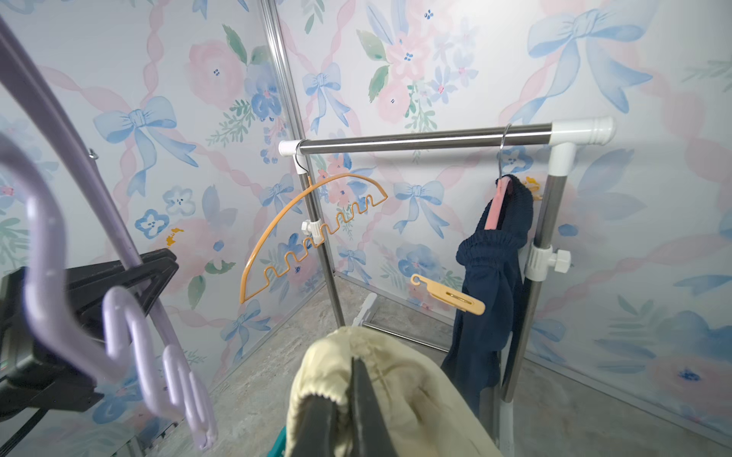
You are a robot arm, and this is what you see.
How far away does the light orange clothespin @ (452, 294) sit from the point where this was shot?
About 28 centimeters.
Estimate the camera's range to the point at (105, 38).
About 46 centimeters.
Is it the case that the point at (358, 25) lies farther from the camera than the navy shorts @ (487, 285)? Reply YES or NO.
YES.
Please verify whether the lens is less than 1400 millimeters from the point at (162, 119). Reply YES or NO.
YES.
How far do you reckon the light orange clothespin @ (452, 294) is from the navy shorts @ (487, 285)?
About 4 centimeters.
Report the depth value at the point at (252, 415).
About 64 centimeters.
